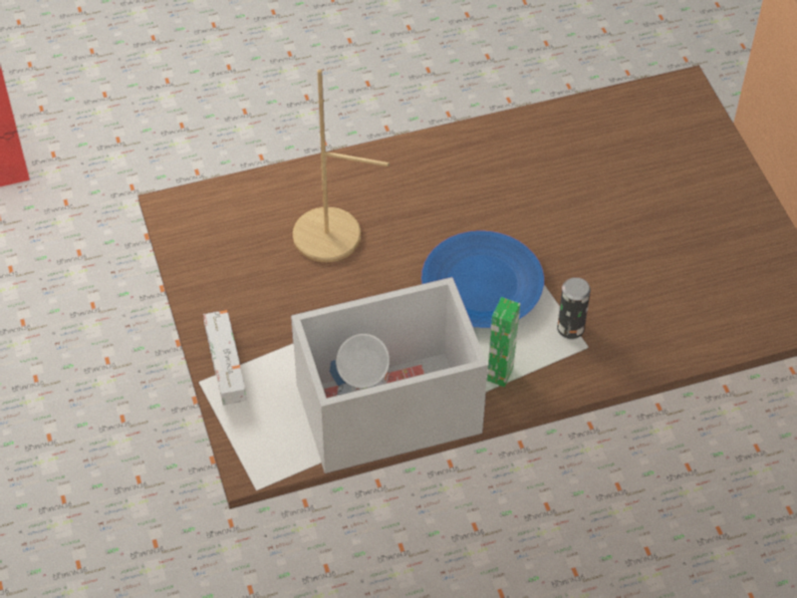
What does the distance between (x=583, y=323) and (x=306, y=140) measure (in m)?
1.61

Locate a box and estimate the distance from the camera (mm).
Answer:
[503, 341], 3073 mm

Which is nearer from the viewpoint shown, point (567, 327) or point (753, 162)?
point (567, 327)

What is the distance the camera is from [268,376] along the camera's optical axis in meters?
3.20

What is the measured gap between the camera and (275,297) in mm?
3310

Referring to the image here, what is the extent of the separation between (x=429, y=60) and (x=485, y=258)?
5.151ft

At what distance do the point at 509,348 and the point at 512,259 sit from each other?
315 mm

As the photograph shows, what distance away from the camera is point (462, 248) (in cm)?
337.1

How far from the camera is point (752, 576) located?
384.0 cm

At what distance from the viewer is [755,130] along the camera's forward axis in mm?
4127

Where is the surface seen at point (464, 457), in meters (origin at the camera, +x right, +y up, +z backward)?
(0.157, -0.377, -4.024)

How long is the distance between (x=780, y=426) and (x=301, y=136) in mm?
1508

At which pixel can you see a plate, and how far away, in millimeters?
[486, 272], 3344 millimeters

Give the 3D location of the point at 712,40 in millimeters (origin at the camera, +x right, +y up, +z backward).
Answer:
(902, 742, -4869)

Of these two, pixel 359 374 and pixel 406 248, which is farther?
pixel 406 248

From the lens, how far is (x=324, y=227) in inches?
133.01

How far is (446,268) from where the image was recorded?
3.35m

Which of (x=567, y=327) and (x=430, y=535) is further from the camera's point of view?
(x=430, y=535)

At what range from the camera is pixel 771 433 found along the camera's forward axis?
13.357 ft
